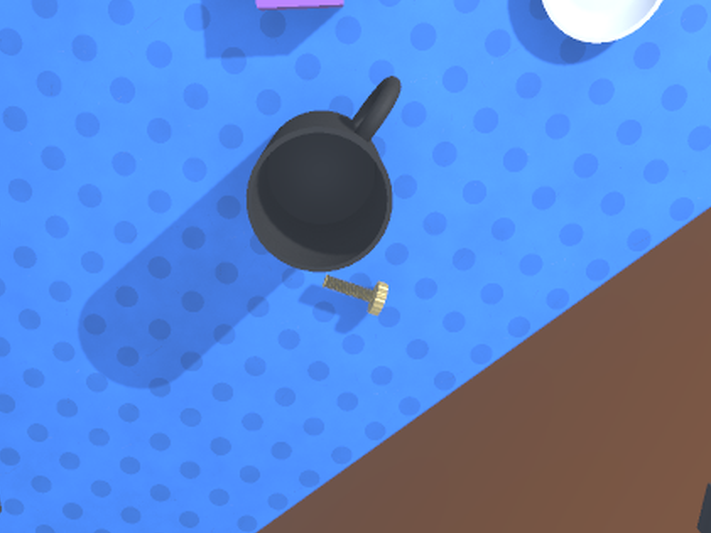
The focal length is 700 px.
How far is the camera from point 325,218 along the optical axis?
1.599ft

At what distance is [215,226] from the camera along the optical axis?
49.0cm

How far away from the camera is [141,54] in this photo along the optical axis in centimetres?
45.5

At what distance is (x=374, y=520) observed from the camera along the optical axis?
3.441ft

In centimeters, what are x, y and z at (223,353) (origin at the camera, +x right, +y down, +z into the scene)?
(-10.0, 6.6, 51.8)

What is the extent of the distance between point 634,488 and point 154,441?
528 millimetres

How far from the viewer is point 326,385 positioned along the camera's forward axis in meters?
0.529

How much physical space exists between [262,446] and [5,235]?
247mm

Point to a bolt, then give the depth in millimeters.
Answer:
[360, 292], 493 millimeters

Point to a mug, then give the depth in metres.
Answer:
(325, 186), 0.481 metres

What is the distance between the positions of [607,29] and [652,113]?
6.7 centimetres

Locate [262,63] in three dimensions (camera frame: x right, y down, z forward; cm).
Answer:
(-6.1, -13.2, 46.0)

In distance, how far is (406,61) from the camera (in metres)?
0.464

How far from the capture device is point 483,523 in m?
0.880

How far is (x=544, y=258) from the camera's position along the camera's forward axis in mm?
506
